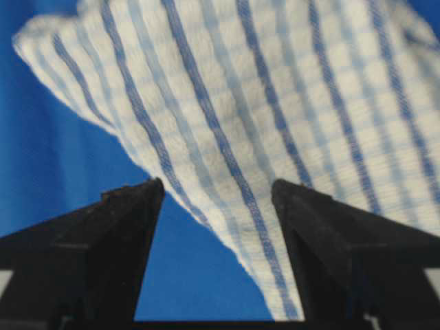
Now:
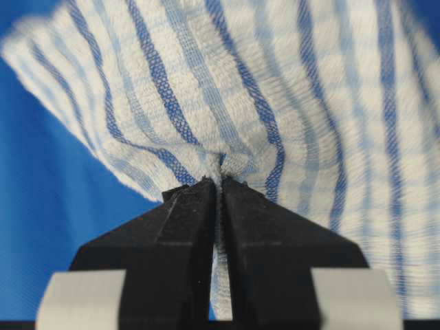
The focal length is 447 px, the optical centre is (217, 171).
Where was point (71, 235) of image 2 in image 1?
[68, 183]
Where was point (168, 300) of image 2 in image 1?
on the gripper
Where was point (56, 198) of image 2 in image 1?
[53, 148]
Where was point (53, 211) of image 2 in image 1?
[50, 161]
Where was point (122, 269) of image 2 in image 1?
on the gripper
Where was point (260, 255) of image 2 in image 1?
on the gripper
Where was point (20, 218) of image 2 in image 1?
[19, 169]
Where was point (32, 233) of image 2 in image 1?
[31, 182]
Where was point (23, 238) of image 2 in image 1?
[22, 187]
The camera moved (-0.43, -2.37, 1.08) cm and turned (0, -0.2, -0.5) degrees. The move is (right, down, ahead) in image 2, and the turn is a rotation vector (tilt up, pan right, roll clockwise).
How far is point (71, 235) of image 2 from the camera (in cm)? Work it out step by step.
In image 1: (68, 183)
Lens distortion: small
Corrected for the turn = (68, 183) rotated by (0, 0.2, 0.5) degrees = (70, 182)
Parallax in y = 182 - 235 = -53 px
Pixels from centre = 182 - 171 = 11 px
Depth = (focal length * move down - pixels from centre * move ahead) / parallax = (447 * (-2.37) - 11 * 1.08) / (-53) = (-1059.39 - 11.88) / (-53) = -1071.27 / (-53) = 20.2 cm
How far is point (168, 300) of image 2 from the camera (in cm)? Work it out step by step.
In image 1: it moves with the camera, so can't triangulate
Estimated depth ~ 7.7 cm
